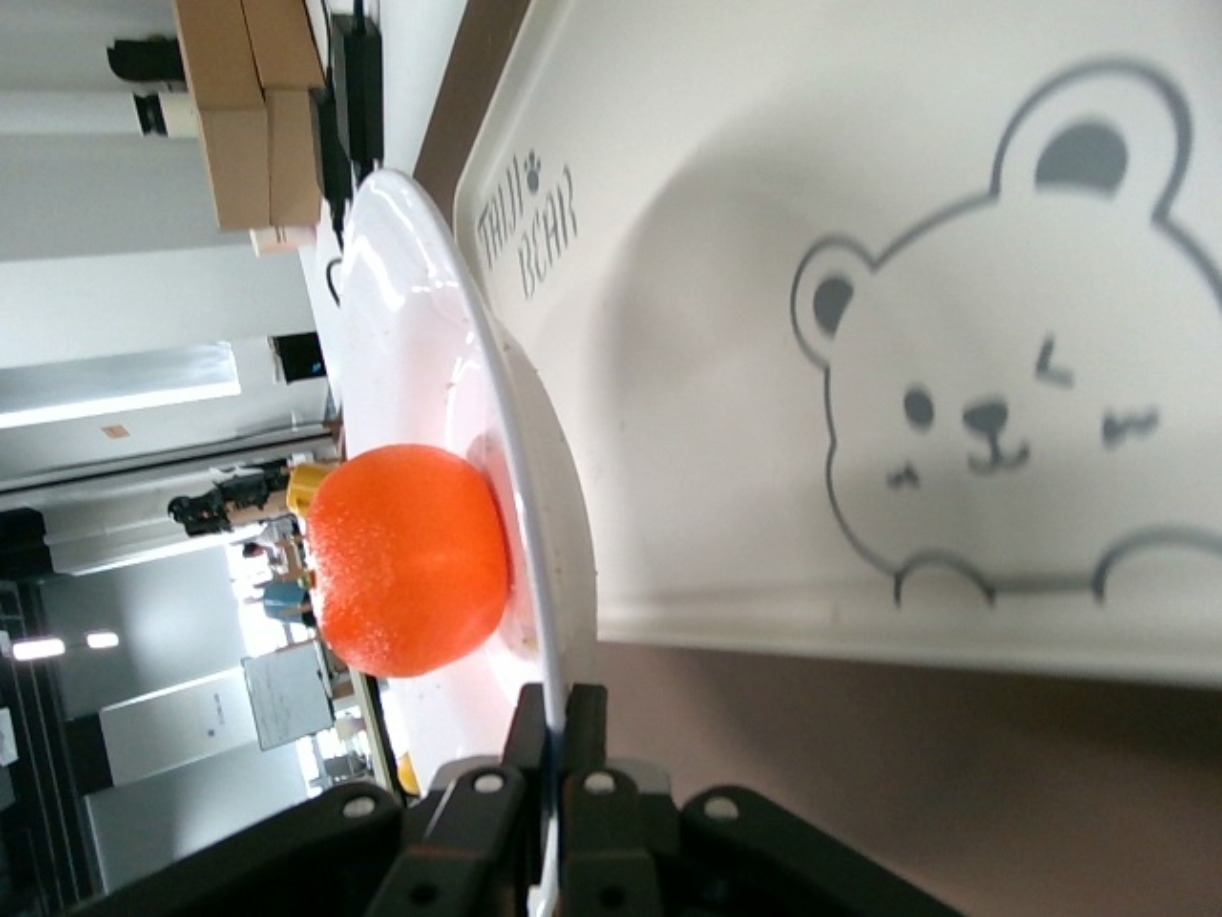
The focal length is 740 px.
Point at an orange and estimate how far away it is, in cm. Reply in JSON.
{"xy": [405, 520], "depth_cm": 21.8}
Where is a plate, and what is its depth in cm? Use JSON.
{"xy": [434, 371], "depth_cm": 25.5}
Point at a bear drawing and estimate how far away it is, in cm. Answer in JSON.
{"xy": [1020, 358], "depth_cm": 15.7}
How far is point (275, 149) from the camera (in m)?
0.869
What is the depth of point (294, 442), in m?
1.282
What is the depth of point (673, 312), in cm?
26.9
